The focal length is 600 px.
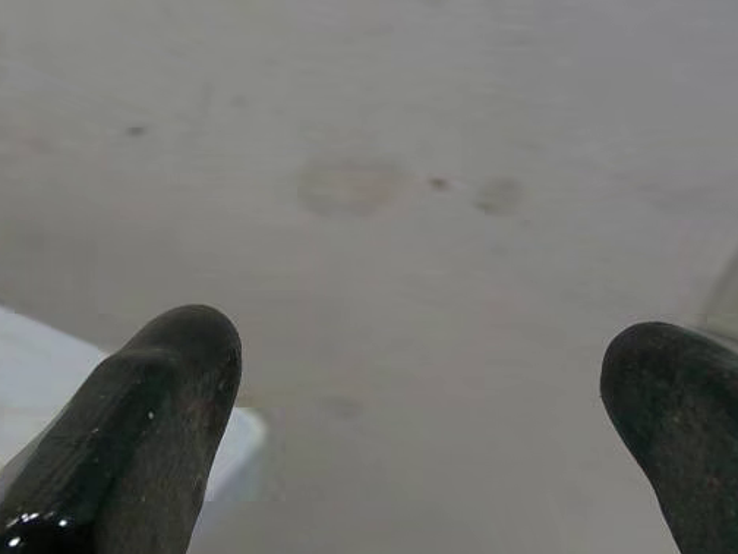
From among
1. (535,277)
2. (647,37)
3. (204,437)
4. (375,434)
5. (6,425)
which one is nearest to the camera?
(204,437)

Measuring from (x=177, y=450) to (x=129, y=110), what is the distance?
414mm

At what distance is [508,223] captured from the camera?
376 millimetres

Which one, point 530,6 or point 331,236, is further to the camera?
point 331,236

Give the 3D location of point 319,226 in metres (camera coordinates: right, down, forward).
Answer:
(-0.033, -0.035, 0.412)

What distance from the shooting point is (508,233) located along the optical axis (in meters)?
0.38

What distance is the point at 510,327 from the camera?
390 millimetres

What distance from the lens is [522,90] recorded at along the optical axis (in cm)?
35.7

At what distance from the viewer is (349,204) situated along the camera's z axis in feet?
1.32

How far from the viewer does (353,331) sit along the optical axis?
16.62 inches

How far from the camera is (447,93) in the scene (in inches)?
14.55

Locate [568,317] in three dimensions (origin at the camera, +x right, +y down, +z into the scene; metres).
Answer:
(0.128, 0.026, 0.378)

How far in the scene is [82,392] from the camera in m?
0.07

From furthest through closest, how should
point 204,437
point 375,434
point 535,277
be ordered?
point 375,434 > point 535,277 > point 204,437

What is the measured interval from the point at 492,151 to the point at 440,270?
0.273 feet

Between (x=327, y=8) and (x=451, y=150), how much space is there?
0.391ft

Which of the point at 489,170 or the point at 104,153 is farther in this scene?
the point at 104,153

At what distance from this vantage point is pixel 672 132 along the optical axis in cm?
33.8

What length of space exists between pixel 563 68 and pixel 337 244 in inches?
7.08

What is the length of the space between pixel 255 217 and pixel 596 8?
0.25 meters

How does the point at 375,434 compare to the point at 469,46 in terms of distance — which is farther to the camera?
the point at 375,434

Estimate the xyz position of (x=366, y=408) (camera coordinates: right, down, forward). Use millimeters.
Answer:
(-1, 95, 432)

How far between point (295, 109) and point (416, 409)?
223 mm
